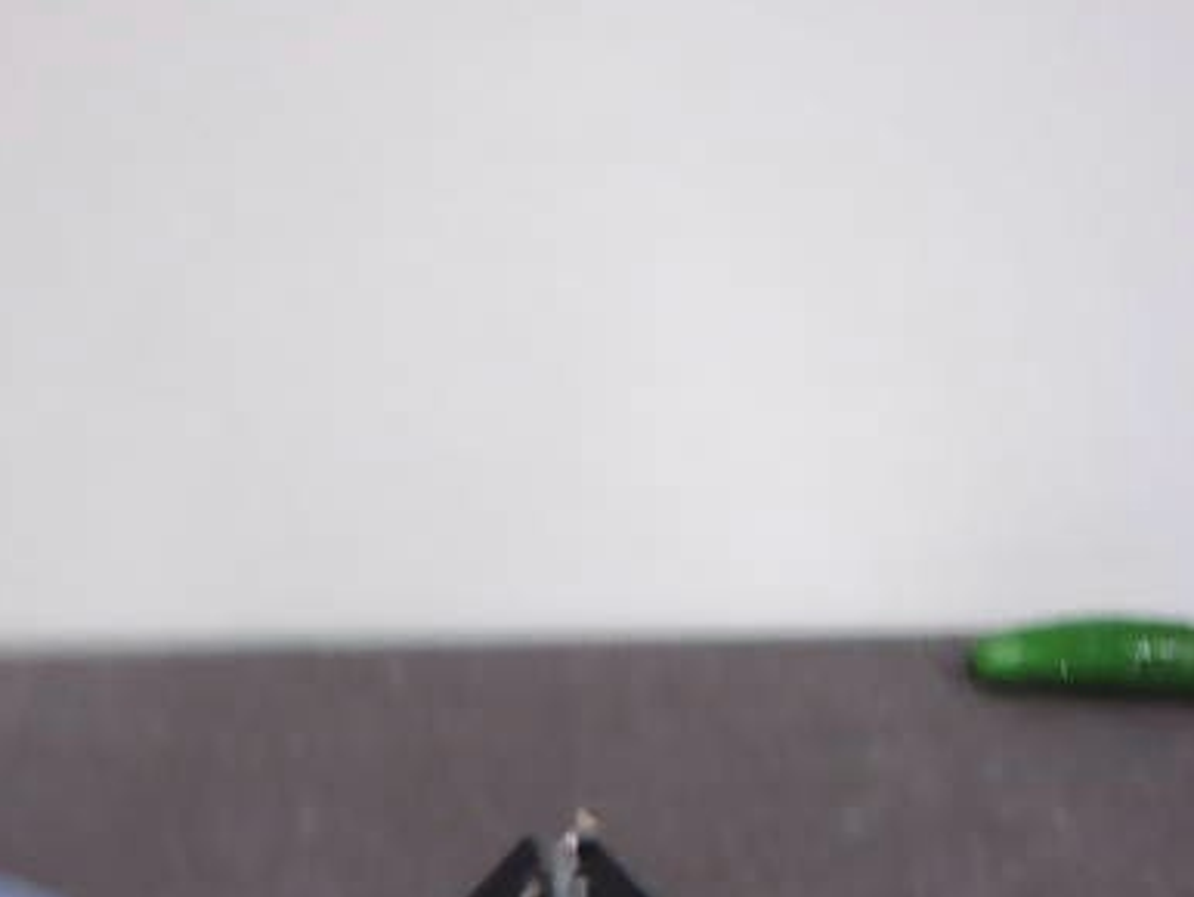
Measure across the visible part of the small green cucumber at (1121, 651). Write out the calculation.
True span ≈ 4.6 cm
Endpoints: (1119, 695), (1124, 615)
Span in the image = √((1124 - 1119)² + (695 - 615)²) = 80 px
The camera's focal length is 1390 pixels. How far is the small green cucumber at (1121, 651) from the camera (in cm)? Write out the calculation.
Distance from the camera = focal length · true span / span in the image = 1390 · 4.6 / 80 = 79.9 cm
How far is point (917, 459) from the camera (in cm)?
81.2
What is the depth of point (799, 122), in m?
0.730
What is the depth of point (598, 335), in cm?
76.7
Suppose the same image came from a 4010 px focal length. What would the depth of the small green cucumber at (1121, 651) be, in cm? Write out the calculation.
Distance from the camera = focal length · true span / span in the image = 4010 · 4.6 / 80 = 230.6 cm
